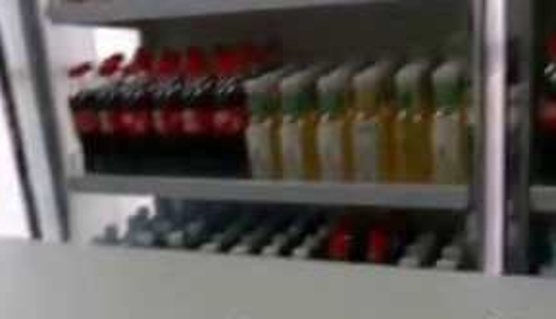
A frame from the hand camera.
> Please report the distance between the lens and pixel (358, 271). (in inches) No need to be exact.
around 23 in
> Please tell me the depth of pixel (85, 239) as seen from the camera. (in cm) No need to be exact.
around 233 cm
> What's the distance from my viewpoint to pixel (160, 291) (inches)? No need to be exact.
around 23 in
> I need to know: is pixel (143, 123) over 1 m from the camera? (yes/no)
yes
